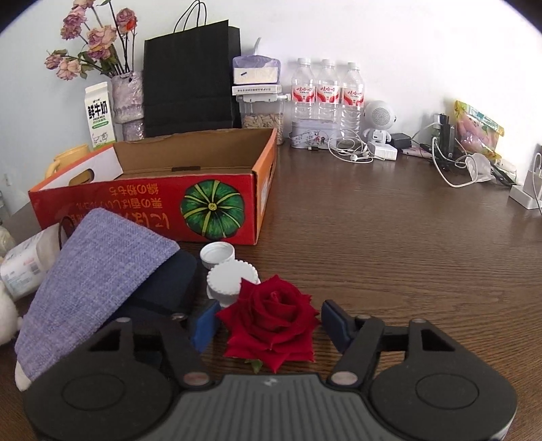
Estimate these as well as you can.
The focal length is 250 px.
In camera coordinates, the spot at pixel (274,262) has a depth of 217 mm.
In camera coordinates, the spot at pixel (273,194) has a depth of 330 mm.
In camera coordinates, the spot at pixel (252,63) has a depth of 445 mm.
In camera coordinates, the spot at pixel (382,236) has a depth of 249 mm.
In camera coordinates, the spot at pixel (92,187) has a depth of 204 mm.
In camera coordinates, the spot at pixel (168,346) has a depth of 70 mm.
